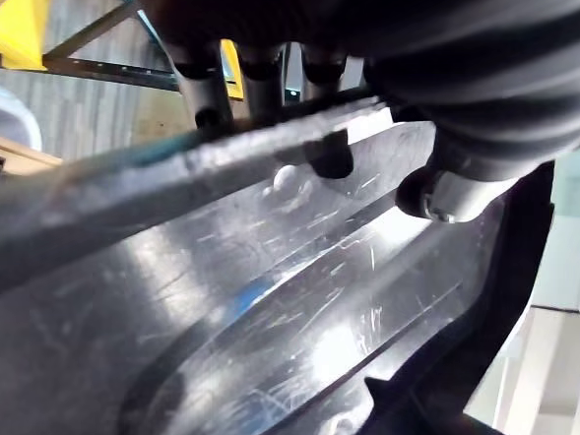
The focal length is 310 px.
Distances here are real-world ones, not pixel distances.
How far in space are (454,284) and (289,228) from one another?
0.389ft

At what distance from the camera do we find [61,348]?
0.205 feet

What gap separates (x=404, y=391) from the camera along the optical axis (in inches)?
6.51

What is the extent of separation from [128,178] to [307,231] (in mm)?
57

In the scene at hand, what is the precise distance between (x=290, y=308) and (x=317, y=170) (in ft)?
0.153

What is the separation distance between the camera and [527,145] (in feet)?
0.169

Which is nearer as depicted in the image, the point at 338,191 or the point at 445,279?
the point at 338,191

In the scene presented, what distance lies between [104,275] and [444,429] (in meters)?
0.178

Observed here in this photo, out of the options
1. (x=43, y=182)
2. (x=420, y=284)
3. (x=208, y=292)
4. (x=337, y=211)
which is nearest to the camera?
(x=43, y=182)

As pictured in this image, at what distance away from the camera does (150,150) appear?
6.7cm

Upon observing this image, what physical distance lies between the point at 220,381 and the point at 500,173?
0.291ft

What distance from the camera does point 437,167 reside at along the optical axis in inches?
2.79

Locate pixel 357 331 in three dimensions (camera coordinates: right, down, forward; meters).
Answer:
(0.030, 0.051, 0.135)

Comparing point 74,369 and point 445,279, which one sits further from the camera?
point 445,279

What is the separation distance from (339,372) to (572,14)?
0.477ft

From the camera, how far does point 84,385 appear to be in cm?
6.7

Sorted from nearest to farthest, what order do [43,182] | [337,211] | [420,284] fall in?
[43,182]
[337,211]
[420,284]

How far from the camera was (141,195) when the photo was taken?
0.067m

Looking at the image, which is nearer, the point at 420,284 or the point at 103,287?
the point at 103,287

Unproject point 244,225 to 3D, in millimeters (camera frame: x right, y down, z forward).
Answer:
(-13, 2, 87)

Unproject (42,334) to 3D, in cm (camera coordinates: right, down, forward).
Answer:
(-4.9, 2.3, 6.0)

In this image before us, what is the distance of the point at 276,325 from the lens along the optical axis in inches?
4.01

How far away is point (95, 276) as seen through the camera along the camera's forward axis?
66mm
